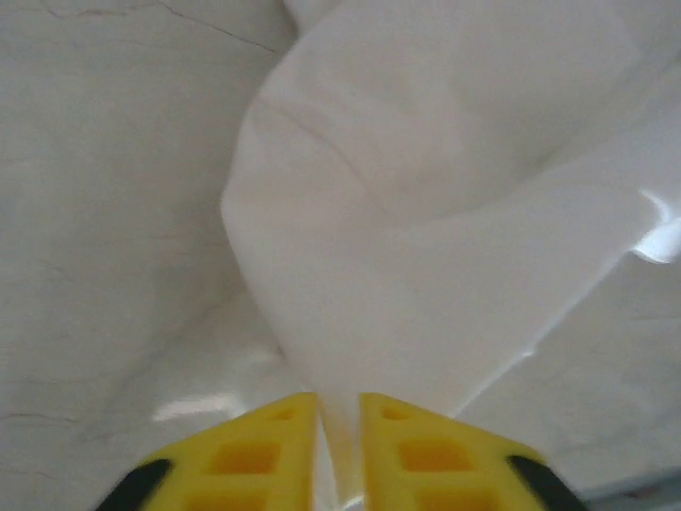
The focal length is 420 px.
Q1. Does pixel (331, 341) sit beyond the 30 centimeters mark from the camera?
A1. no

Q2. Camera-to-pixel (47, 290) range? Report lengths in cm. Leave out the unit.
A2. 15.0

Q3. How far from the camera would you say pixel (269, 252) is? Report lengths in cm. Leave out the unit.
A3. 16.5

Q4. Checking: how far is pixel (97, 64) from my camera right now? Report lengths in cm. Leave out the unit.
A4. 14.7

